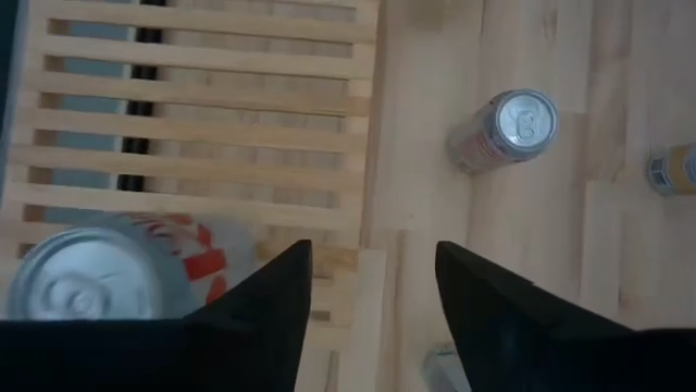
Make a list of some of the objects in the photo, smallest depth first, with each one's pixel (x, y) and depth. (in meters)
silver soda can: [132, 265], 0.126 m
wooden slatted rack: [62, 119], 0.247 m
silver soda can: [518, 125], 0.300 m
silver soda can: [443, 370], 0.349 m

